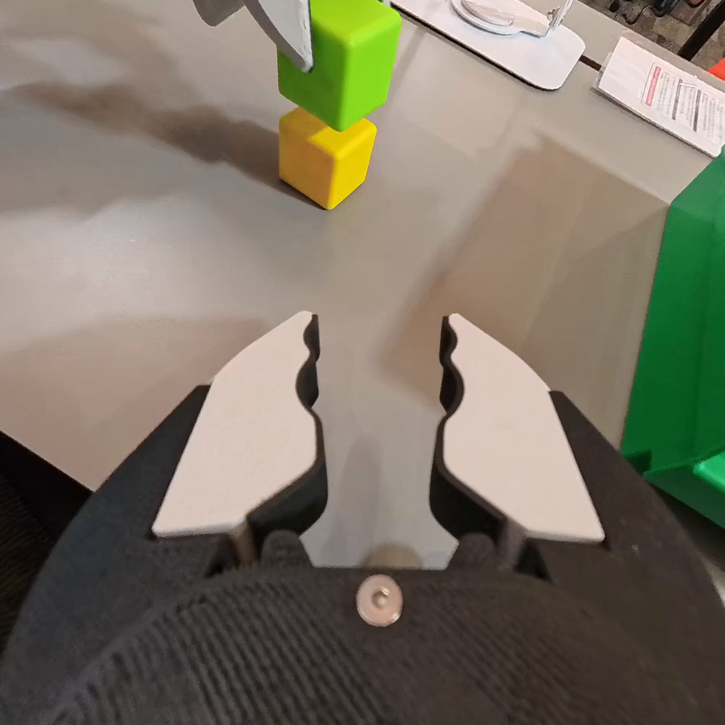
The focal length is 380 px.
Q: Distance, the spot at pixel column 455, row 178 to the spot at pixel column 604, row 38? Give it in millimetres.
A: Straight line: 406 mm.
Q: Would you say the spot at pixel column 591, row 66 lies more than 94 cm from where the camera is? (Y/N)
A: N.
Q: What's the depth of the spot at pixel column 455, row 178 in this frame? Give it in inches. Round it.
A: The depth is 11 in.
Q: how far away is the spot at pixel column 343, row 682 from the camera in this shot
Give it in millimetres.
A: Around 46 mm.
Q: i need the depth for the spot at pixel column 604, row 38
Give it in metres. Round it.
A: Estimated at 0.44 m.
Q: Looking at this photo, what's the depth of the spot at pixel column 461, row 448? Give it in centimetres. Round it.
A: It's roughly 8 cm from the lens.
